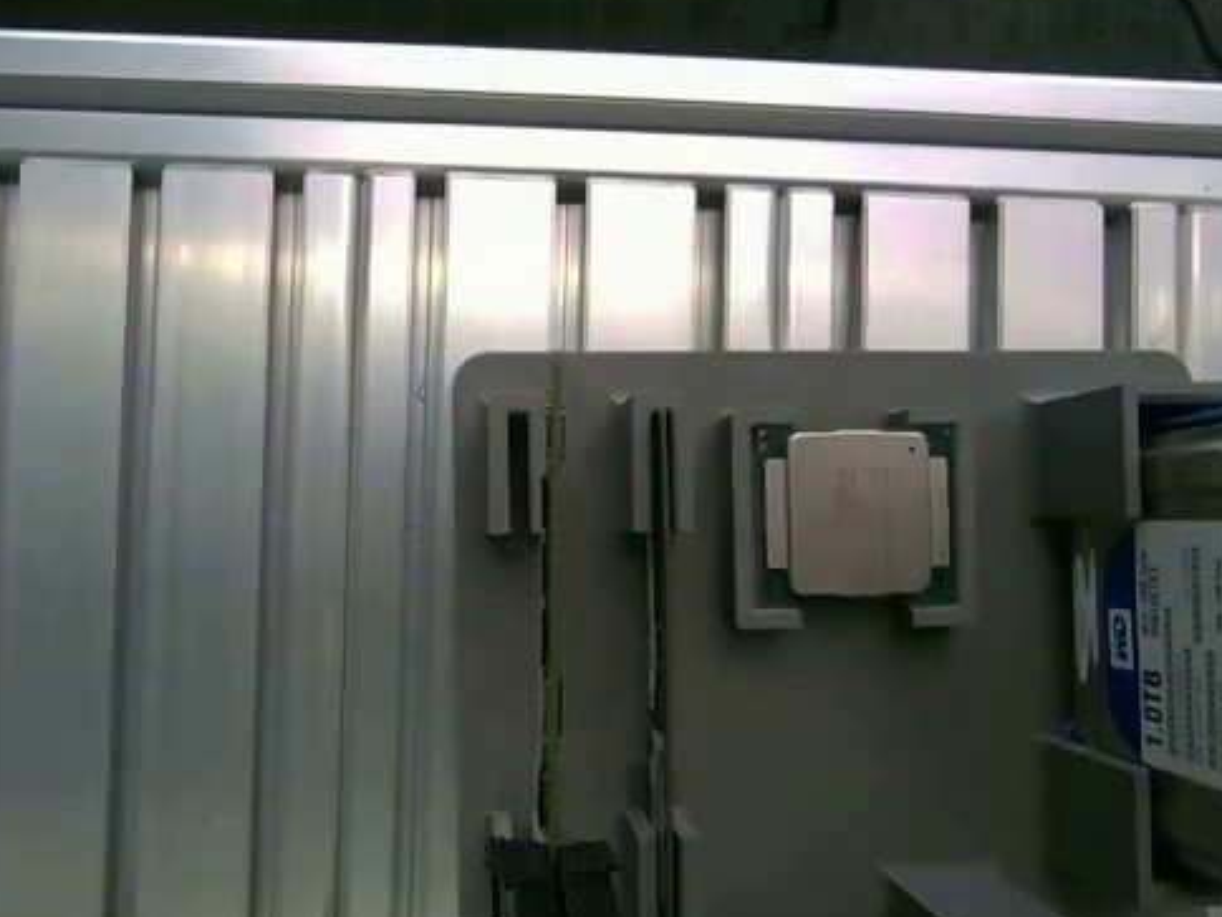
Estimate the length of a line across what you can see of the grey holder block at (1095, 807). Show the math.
Real size: about 3.7 cm
Opposite edges: (1092, 748), (1100, 897)
Size in pixels = sqrt((1100 - 1092)^2 + (897 - 748)^2) = 149 px
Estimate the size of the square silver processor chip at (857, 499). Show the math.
Real size: about 4.2 cm
Opposite edges: (857, 433), (857, 594)
Size in pixels = 594 - 433 = 161 px
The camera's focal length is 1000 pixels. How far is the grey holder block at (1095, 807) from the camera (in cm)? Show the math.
Depth = focal length * real size / size in pixels = 1000 * 3.7 / 149 = 24.8 cm
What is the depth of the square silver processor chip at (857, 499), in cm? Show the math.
Depth = focal length * real size / size in pixels = 1000 * 4.2 / 161 = 26.1 cm
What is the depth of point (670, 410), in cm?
24.7
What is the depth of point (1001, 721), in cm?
27.2
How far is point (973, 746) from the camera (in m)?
0.271
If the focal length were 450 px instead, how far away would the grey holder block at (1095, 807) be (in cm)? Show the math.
Depth = focal length * real size / size in pixels = 450 * 3.7 / 149 = 11.2 cm
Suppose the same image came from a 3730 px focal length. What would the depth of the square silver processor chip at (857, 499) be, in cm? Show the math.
Depth = focal length * real size / size in pixels = 3730 * 4.2 / 161 = 97.3 cm
